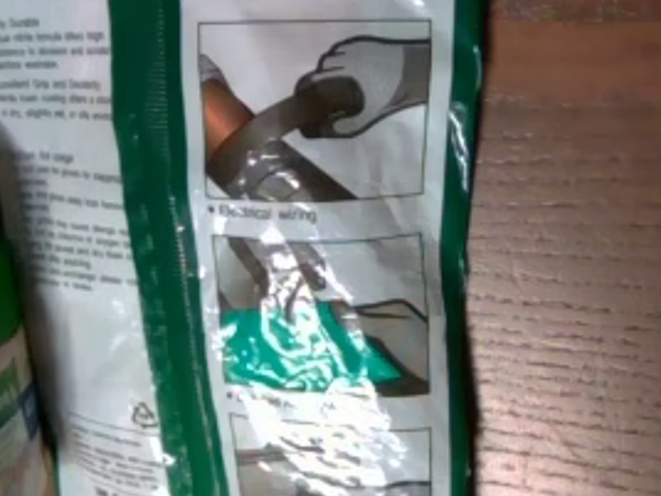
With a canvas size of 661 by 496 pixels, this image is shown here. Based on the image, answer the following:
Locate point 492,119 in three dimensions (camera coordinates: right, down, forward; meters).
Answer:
(0.035, -0.028, 0.177)

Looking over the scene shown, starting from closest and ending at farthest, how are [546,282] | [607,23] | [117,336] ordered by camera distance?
[607,23], [546,282], [117,336]

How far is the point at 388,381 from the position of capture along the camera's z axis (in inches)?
7.43

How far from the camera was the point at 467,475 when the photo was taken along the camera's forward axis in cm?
20.9

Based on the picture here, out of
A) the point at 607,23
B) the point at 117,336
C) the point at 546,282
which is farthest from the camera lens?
the point at 117,336

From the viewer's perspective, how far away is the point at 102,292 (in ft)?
0.70

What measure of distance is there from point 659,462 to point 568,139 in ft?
0.26

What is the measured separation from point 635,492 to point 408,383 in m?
0.06

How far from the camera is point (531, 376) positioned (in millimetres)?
194

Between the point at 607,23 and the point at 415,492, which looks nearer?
the point at 607,23

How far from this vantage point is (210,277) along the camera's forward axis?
7.56 inches

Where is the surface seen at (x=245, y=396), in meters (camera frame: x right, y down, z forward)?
(-0.021, 0.037, 0.201)

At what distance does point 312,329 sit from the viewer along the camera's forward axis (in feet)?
0.62

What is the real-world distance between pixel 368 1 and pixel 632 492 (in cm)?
13.1

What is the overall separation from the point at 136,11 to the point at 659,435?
15.5 centimetres

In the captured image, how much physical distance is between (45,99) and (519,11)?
11.7cm

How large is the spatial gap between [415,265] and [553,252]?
31mm

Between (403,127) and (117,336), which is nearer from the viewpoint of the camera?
(403,127)

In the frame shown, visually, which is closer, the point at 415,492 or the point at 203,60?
the point at 203,60

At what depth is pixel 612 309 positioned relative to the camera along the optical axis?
7.12 inches

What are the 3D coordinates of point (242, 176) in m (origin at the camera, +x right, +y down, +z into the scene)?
(-0.020, -0.016, 0.180)

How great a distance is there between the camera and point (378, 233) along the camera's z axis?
180 millimetres

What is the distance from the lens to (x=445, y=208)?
0.18 m
